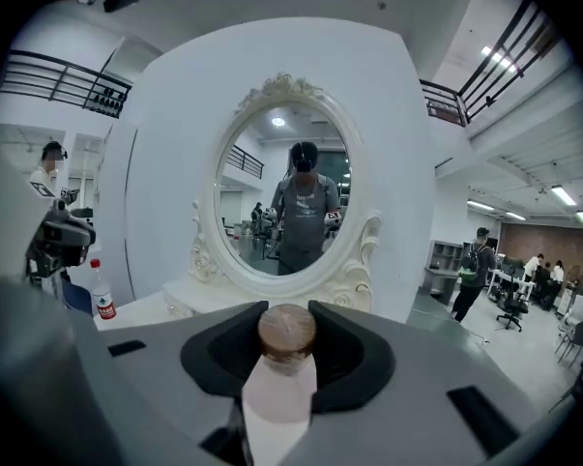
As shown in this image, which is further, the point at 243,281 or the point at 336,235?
the point at 243,281

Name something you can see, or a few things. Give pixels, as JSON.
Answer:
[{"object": "red-capped water bottle", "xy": [102, 295]}, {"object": "round wooden cap", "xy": [287, 331]}, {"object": "oval mirror", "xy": [287, 197]}, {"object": "small container", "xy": [281, 367]}]

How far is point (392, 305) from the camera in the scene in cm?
33.5

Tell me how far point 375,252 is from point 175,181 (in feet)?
2.579

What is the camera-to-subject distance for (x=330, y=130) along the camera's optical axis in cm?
35.0

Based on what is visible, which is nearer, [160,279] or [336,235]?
[336,235]

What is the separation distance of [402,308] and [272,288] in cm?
38.9

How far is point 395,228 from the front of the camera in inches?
12.55

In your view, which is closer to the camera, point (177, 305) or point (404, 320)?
point (404, 320)

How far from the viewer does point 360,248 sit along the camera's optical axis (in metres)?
0.334

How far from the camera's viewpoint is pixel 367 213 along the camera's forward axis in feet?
1.044

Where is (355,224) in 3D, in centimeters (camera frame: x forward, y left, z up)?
(33.6, -15.3, 2.0)

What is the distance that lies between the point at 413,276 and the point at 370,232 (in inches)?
7.23

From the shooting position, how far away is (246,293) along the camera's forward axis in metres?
0.443

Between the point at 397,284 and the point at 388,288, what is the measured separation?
30mm

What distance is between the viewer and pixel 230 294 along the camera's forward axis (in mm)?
469

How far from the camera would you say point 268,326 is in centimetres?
8.5

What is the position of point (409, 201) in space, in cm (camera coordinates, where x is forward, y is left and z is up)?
(30.7, -29.6, 7.9)
